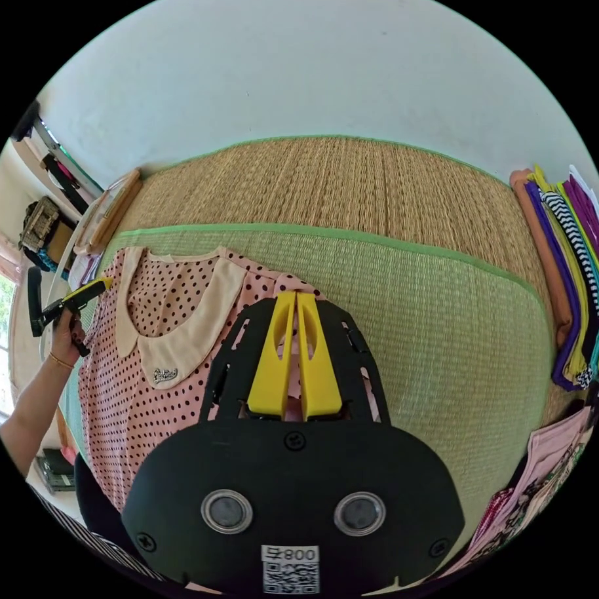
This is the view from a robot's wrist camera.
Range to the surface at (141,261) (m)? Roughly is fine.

0.27 m

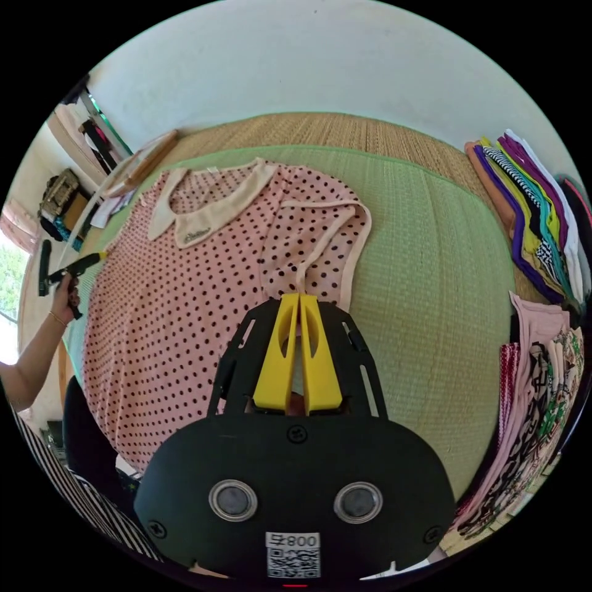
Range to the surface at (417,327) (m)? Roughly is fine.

0.17 m

